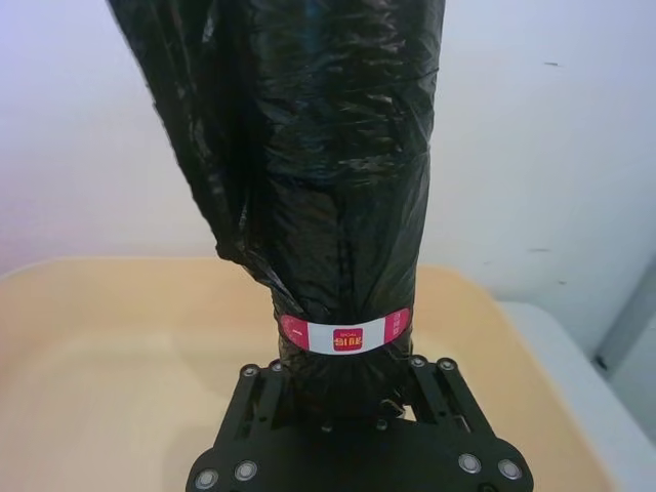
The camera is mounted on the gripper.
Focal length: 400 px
**Question:** Find the depth of the spot at pixel [415, 132]. Give it in inches. Tell me briefly.
**Answer:** Estimated at 3.5 in.

**Question:** How much distance separates the camera from the spot at pixel [452, 199] in inches? Answer in a sentence.
**Answer:** The camera is 13.8 in from the spot at pixel [452, 199].

**Question:** How far from the camera would you say the spot at pixel [93, 315] is in inches? Tell me briefly.
**Answer:** Maybe 12.4 in.

**Question:** Is the gap between the camera and the spot at pixel [461, 193] smaller than 6.3 in? True or false?
**Answer:** false

**Question:** What's the depth to the spot at pixel [118, 191] in inches? Answer in a sentence.
**Answer:** The spot at pixel [118, 191] sits about 13.5 in away.

**Question:** So how far away from us is the spot at pixel [72, 330] in this picture in inches? Answer in a sentence.
**Answer:** The depth is 12.4 in.

**Question:** Guess how far the spot at pixel [445, 121] is from the lens. Give it in inches. Answer in a sentence.
**Answer:** It's 12.2 in away.

**Question:** I'm wondering how far the spot at pixel [72, 330] is from the spot at pixel [118, 191]. Give it in inches. Tell me briefly.
**Answer:** Estimated: 4.7 in.

